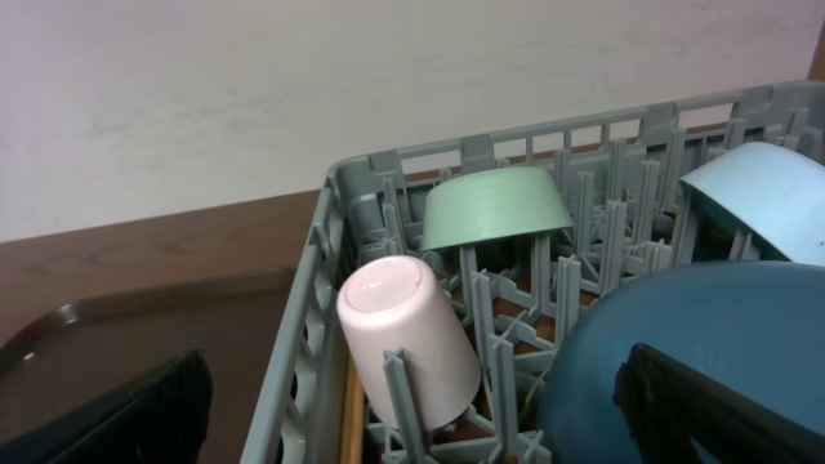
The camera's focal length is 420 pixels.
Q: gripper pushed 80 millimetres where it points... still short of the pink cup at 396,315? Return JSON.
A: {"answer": true}
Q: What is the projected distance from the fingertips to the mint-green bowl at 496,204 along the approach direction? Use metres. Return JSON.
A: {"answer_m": 0.195}
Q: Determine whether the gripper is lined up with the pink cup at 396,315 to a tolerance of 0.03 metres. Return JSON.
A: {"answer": false}
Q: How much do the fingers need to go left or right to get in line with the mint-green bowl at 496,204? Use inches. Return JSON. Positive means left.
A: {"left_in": -2.3}
